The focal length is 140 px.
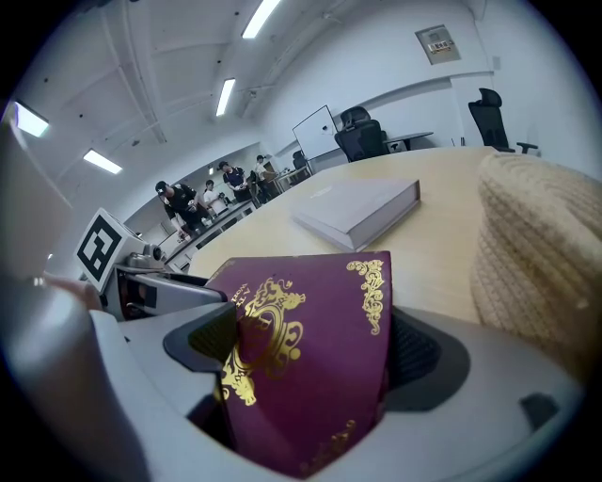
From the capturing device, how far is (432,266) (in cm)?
11.2

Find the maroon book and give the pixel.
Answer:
(306, 359)

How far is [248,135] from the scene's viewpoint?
3.899m

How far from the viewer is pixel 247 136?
12.756 ft

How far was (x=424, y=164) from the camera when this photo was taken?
0.337 metres

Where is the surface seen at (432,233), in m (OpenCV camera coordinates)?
(0.157, -0.004, 0.142)

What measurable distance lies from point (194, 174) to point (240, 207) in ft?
12.387

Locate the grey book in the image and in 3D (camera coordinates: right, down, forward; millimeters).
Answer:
(356, 210), at (70, -37, 185)

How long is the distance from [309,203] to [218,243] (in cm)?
44.8

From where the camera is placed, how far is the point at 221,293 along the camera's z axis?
10.9cm

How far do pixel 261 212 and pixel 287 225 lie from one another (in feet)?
1.091

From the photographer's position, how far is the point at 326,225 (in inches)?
7.55

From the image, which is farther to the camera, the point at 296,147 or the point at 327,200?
the point at 296,147

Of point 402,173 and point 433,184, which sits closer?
point 433,184

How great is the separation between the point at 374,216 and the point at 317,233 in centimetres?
11.2

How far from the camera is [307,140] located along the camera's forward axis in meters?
3.023

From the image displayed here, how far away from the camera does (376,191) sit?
0.683 feet

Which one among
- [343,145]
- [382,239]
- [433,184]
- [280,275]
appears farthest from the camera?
[343,145]

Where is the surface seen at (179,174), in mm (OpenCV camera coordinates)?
(-3542, -1751, 2987)
